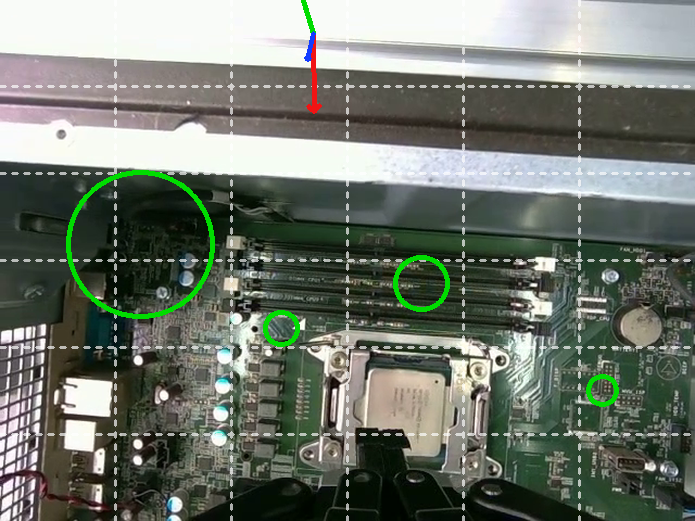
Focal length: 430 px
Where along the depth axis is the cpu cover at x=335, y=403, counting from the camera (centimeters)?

21.5 cm.

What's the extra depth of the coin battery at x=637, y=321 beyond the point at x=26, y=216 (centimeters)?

7.2 cm.

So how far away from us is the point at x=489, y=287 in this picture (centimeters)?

21.6 cm.

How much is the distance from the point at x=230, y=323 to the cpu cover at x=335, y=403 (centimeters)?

6.7 cm.

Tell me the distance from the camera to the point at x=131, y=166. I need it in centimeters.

7.4 cm.

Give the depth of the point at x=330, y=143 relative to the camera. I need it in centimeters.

7.2 cm.

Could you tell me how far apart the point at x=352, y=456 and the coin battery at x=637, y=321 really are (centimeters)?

15.5 cm.

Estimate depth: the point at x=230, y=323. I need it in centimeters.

22.1 cm.

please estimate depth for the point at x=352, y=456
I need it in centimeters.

21.1 cm.

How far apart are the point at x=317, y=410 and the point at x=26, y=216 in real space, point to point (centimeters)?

15.1 cm.

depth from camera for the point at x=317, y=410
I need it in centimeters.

22.0 cm.

